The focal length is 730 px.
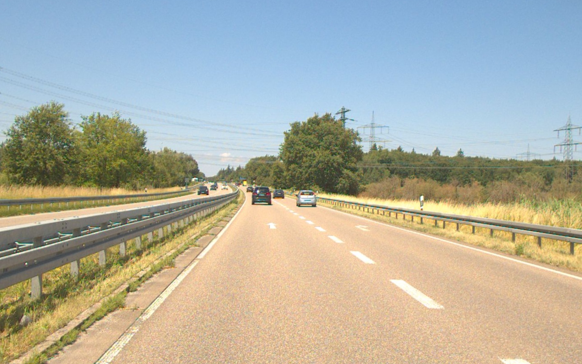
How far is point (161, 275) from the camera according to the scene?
508 inches

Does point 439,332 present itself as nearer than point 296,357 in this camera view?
No

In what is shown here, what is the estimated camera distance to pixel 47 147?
74.3 m

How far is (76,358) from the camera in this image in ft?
21.7

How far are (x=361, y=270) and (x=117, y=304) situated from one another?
6143mm

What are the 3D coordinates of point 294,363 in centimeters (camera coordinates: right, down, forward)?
(3, 154, 647)

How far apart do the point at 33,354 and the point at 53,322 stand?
1183mm

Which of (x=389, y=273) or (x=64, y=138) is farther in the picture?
(x=64, y=138)

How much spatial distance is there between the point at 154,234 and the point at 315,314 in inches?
438

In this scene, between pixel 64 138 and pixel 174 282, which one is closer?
pixel 174 282

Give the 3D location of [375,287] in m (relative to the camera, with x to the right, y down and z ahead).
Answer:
(1.35, 1.61, 11.64)

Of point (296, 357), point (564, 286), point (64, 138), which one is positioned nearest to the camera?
point (296, 357)

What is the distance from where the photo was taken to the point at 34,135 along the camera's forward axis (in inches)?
2990

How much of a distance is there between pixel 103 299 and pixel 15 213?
98.6ft

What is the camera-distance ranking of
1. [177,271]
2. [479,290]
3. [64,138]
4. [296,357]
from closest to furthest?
[296,357], [479,290], [177,271], [64,138]

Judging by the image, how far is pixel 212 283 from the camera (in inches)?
467

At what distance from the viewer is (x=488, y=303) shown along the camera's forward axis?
10246mm

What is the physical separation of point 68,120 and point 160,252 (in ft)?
219

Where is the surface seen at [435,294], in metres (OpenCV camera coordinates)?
(2.16, 1.60, 10.84)

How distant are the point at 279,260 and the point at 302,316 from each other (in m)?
7.01

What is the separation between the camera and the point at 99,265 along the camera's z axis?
1248 centimetres

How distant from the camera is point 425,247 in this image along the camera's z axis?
20.4m

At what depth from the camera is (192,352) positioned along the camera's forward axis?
6.87 meters
